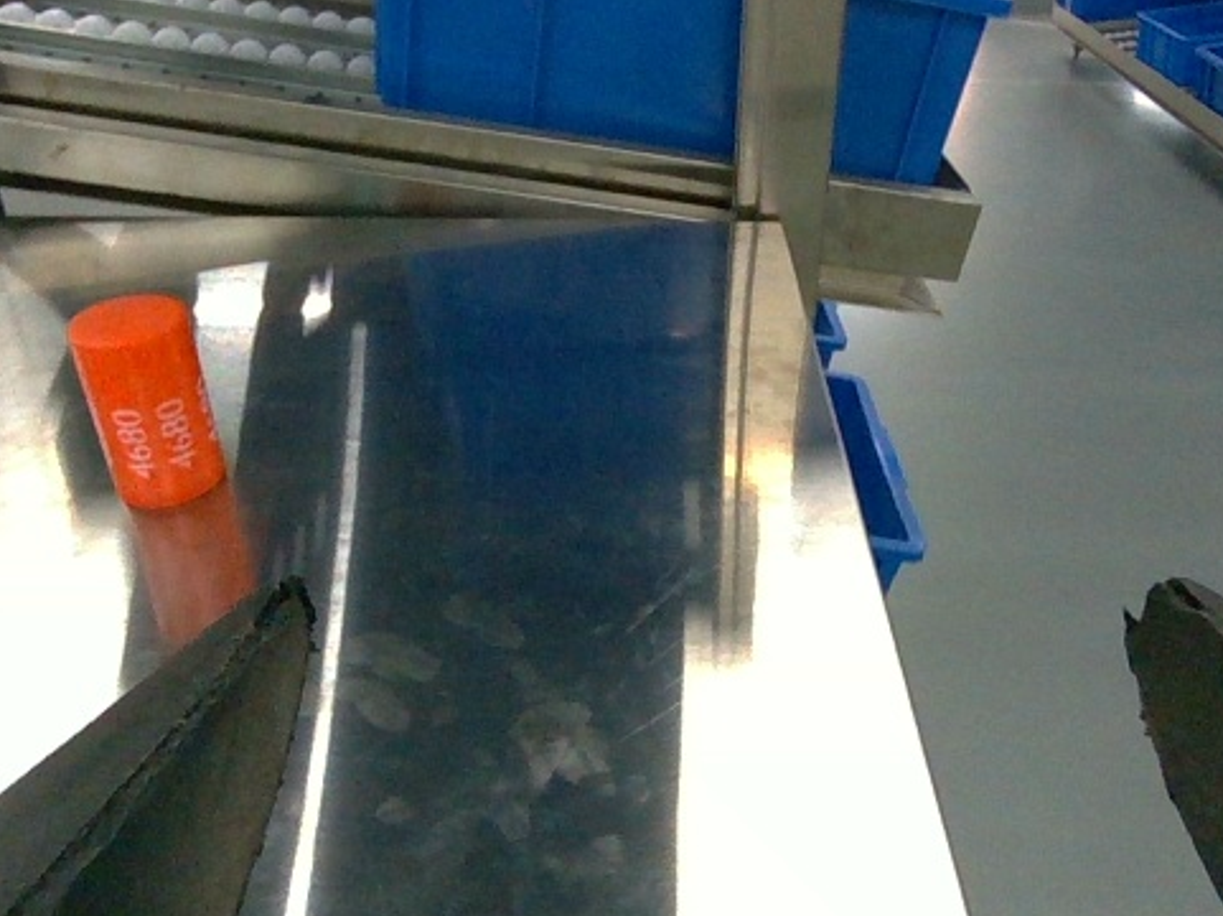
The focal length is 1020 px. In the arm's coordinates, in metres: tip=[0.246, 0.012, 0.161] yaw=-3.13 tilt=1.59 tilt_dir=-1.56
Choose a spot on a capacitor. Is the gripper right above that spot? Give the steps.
Capacitor: pixel (151, 398)
Going straight down, the gripper lands: below the picture
Offset right in the picture ≈ -0.207 m
Offset up in the picture ≈ 0.281 m
Picture right, in the arm's axes = (cos(yaw), sin(yaw)) = (cos(-3.13), sin(-3.13)) = (-1.000, -0.012)
Picture up, in the arm's axes = (-sin(yaw), cos(yaw)) = (0.012, -1.000)
Move = offset right · picture right + offset up · picture up = -0.207 · (-1.000, -0.012) + 0.281 · (0.012, -1.000) = (0.210, -0.279) m
Target = tip + move = (0.246, 0.012) + (0.210, -0.279) = (0.456, -0.267) m
Distance to move = √(0.210² + (-0.279)²) = 0.349 m
Lined up (within 0.02 m)? 0.349 ≥ 0.02, so no
